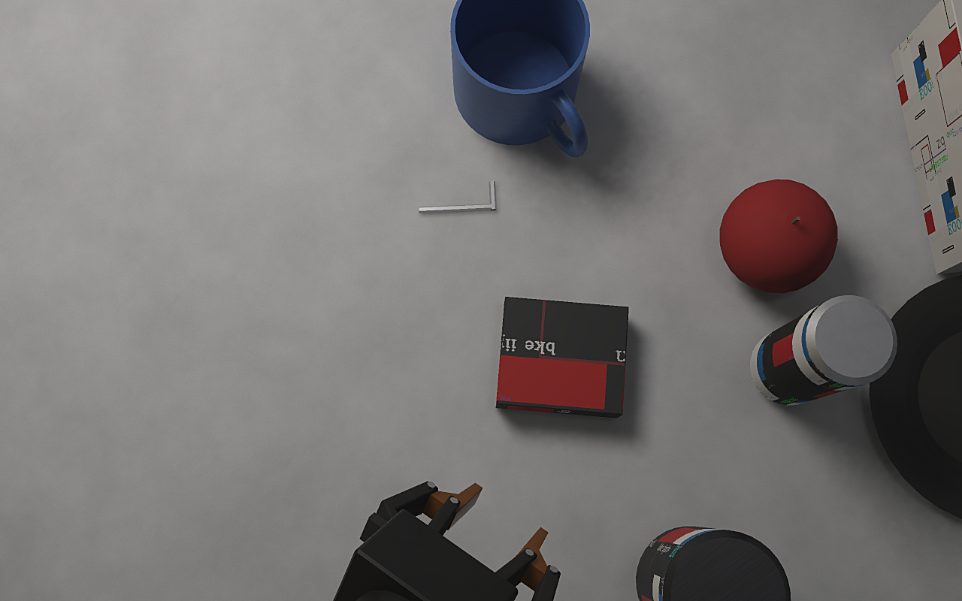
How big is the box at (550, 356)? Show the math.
Real size ~ 8.5 cm
Opposite edges: (500, 352), (625, 362)
Size in pixels = sqrt((625 - 500)**2 + (362 - 352)**2) = 125 px
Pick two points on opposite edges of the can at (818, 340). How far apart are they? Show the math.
Real size ~ 5.2 cm
Opposite edges: (809, 311), (836, 392)
Size in pixels = sqrt((836 - 809)**2 + (392 - 311)**2) = 85 px
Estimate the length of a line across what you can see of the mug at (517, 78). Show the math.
Real size ~ 8.5 cm
Opposite edges: (453, 78), (579, 78)
Size in pixels = 579 - 453 = 126 px
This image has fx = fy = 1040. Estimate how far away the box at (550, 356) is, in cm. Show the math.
Depth = focal length * real size / size in pixels = 1040 * 8.5 / 125 = 70.7 cm
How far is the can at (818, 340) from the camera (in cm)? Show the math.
Depth = focal length * real size / size in pixels = 1040 * 5.2 / 85 = 63.6 cm
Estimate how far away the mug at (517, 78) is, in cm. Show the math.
Depth = focal length * real size / size in pixels = 1040 * 8.5 / 126 = 70.2 cm
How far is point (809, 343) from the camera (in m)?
0.599
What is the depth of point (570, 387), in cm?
69.7
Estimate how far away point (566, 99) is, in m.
0.676
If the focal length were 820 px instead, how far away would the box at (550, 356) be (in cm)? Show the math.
Depth = focal length * real size / size in pixels = 820 * 8.5 / 125 = 55.8 cm
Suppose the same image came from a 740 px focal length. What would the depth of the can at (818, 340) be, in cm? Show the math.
Depth = focal length * real size / size in pixels = 740 * 5.2 / 85 = 45.3 cm
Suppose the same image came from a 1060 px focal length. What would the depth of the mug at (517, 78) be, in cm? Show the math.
Depth = focal length * real size / size in pixels = 1060 * 8.5 / 126 = 71.5 cm
